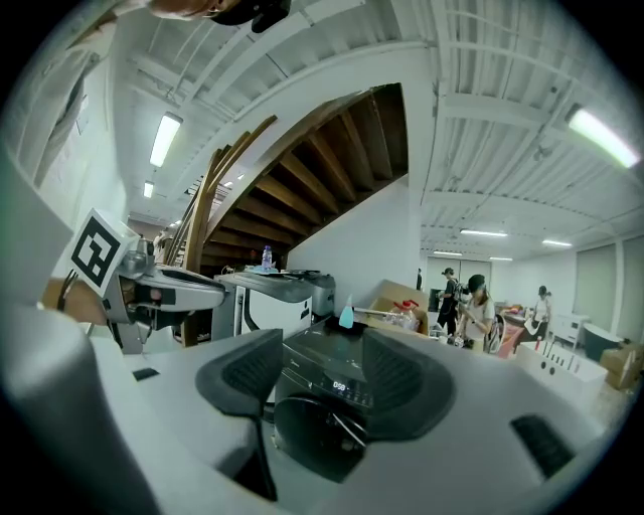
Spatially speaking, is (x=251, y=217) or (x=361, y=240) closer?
(x=251, y=217)

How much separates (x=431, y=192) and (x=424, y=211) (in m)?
0.928

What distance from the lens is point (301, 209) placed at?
64.89 inches

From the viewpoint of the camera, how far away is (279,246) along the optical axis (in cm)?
230.4

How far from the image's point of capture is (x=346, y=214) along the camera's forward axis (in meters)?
2.017

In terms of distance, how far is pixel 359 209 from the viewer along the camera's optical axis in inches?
76.78

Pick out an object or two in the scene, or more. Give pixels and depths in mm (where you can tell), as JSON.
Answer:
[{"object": "round door", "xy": [313, 431]}, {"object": "lit display", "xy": [340, 388], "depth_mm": 423}]

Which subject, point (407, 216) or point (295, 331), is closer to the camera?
point (295, 331)

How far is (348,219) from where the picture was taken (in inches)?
78.90

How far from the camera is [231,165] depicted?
1.190m

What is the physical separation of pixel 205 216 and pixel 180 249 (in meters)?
1.057

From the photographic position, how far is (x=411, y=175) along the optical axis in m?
1.514

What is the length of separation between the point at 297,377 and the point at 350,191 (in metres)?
1.798

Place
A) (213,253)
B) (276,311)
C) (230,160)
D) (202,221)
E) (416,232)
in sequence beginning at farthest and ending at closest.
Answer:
(416,232) → (213,253) → (202,221) → (230,160) → (276,311)

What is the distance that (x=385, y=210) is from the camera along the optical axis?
1832 millimetres

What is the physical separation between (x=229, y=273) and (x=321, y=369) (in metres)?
1.749

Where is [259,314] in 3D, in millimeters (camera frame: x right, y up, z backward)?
(-372, -359, -831)

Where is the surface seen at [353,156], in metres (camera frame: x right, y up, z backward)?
(0.297, 0.909, -1.253)
